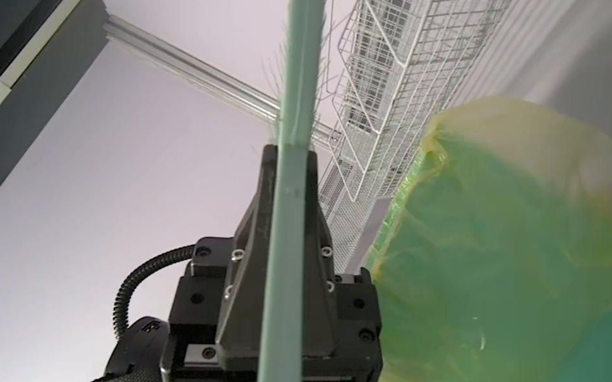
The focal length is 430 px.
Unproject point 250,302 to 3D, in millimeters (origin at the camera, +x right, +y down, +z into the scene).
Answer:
(-21, 43, 181)

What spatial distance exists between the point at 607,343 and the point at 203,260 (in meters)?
0.28

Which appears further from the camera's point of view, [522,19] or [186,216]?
[186,216]

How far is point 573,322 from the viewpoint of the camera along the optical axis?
279 millimetres

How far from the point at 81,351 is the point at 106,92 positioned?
1.658 feet

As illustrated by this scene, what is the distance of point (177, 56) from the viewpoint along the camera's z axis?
1029 millimetres

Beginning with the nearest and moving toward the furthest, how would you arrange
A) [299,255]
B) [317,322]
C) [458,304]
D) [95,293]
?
[299,255] → [317,322] → [458,304] → [95,293]

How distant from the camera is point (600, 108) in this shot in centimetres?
46.9

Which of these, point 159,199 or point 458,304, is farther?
point 159,199

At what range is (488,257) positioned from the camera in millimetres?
283

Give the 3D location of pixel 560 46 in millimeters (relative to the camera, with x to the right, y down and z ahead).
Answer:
(282, -149, 448)

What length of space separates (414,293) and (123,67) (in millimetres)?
940

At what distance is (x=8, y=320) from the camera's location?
87.6 cm

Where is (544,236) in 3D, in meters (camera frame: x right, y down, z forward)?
(0.167, 0.030, 0.283)

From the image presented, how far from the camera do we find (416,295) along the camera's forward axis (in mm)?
286

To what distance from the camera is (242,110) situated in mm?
982

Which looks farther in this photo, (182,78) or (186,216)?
(182,78)

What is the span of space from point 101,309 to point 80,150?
318mm

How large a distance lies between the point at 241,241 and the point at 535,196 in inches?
8.34

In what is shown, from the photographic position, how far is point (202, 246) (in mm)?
234

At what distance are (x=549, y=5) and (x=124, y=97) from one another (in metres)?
0.87

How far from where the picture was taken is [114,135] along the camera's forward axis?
3.218 feet

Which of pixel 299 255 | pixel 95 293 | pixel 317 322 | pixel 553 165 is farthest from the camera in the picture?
pixel 95 293
